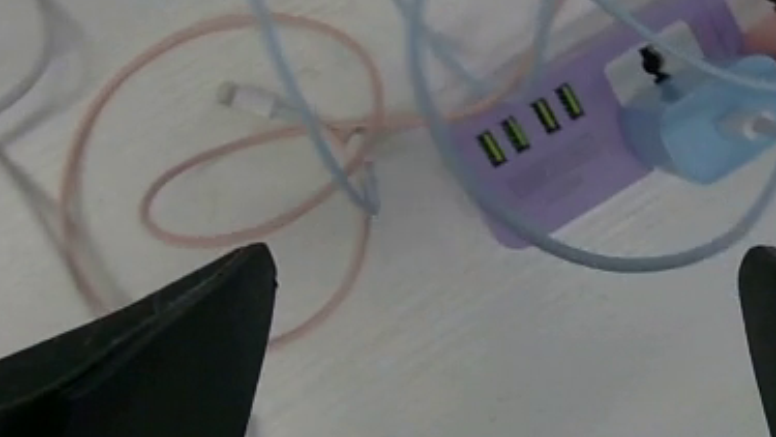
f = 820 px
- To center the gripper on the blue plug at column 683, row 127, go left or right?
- Right
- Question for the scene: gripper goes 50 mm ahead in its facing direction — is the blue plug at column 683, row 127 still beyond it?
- Yes
